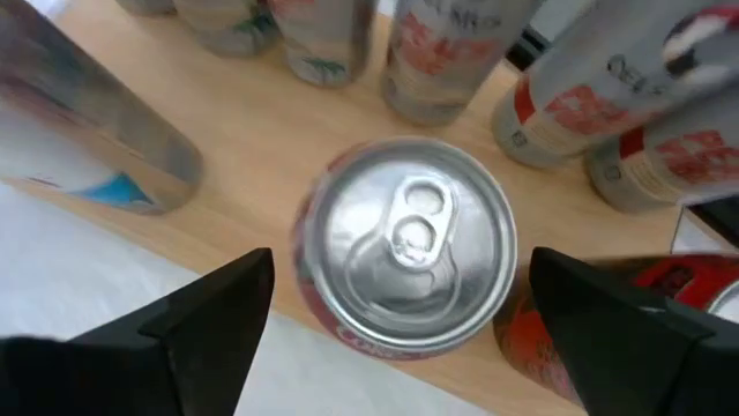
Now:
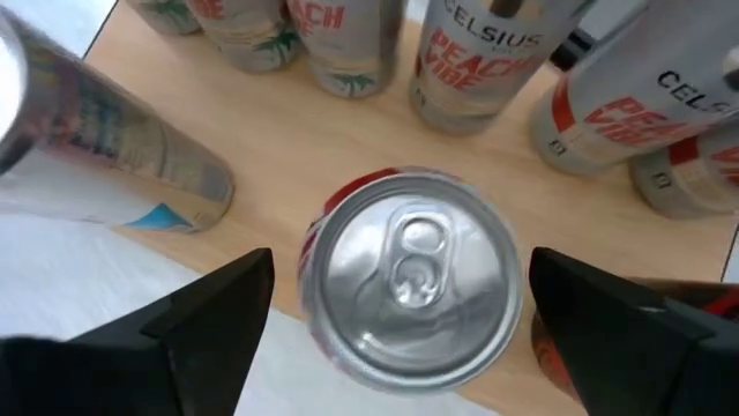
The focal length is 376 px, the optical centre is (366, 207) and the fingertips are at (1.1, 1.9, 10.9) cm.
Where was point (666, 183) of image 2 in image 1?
[617, 175]
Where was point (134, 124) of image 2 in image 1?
[99, 83]
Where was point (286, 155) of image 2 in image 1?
[258, 140]
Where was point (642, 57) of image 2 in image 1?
[593, 45]
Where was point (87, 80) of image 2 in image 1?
[53, 33]
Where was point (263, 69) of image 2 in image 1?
[236, 53]
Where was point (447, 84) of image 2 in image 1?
[417, 69]
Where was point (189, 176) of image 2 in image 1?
[154, 146]
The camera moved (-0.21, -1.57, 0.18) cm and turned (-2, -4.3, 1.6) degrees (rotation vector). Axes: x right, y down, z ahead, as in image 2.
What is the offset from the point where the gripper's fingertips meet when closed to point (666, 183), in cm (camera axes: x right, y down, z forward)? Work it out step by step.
Match in image 1: (617, 175)
Lens distortion: small
Without the rotation = (617, 175) rotated by (2, 4.3, -1.6) degrees = (660, 152)
Parallax in y = 152 - 183 = -31 px
Pixels from centre = 152 - 207 = -55 px
Depth = (focal length × move down - pixels from centre × move ahead) / parallax = (376 × (-1.57) - (-55) × 0.18) / (-31) = (-590.32 - (-9.9)) / (-31) = -580.42 / (-31) = 18.7 cm
Right of the camera ≈ 15.2 cm
Down from the camera ≈ -1.2 cm
Offset = (right, down, depth) - fingertips = (15.2, -1.2, 18.7) - (1.1, 1.9, 10.9) = (14.1, -3.1, 7.8) cm
Between the fingers? no
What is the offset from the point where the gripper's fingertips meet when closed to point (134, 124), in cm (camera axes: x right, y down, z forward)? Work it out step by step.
Match in image 1: (99, 83)
Lens distortion: small
Without the rotation = (99, 83) rotated by (2, 4.3, -1.6) degrees = (133, 82)
Parallax in y = 82 - 124 = -42 px
Pixels from centre = 82 - 207 = -125 px
Depth = (focal length × move down - pixels from centre × move ahead) / parallax = (376 × (-1.57) - (-125) × 0.18) / (-42) = (-590.32 - (-22.5)) / (-42) = -567.82 / (-42) = 13.5 cm
Right of the camera = (x - centre x) × depth / focal length = (134 - 366) × 13.5 / 376 = -8.3 cm
Down from the camera = (y - centre y) × depth / focal length = (124 - 207) × 13.5 / 376 = -3.0 cm
Offset = (right, down, depth) - fingertips = (-8.3, -3.0, 13.5) - (1.1, 1.9, 10.9) = (-9.4, -4.9, 2.6) cm
Between the fingers? no
